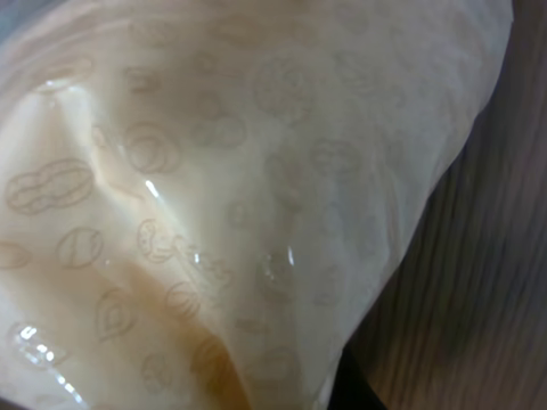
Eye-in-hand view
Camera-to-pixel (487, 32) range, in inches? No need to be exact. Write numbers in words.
four inches
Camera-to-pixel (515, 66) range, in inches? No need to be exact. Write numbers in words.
four inches
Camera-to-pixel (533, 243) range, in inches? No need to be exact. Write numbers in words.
five inches
